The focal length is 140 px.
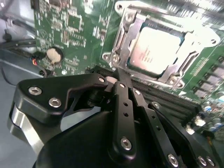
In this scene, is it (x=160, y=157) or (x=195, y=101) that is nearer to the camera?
(x=160, y=157)

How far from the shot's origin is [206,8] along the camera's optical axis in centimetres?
11.7

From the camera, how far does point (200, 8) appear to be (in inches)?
4.64

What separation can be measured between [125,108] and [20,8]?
0.192 meters

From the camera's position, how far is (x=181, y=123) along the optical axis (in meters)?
0.192

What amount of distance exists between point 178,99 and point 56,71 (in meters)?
0.172

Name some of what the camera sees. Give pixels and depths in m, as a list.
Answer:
- green motherboard [77,24]: 0.156 m

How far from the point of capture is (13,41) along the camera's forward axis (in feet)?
0.666

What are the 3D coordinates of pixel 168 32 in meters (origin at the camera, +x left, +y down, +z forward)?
(-0.054, -0.049, 0.131)

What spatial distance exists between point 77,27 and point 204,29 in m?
0.129

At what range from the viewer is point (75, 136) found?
0.213 ft

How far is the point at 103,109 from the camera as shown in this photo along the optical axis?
11.3cm

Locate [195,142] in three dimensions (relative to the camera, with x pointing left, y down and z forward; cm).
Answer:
(-5.8, 4.1, 9.5)

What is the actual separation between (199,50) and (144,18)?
6.2 cm

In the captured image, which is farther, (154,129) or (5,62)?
(5,62)

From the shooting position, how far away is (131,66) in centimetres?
16.1

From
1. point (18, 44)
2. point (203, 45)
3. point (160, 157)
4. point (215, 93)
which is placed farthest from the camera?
point (18, 44)

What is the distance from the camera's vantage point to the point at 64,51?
0.181 meters
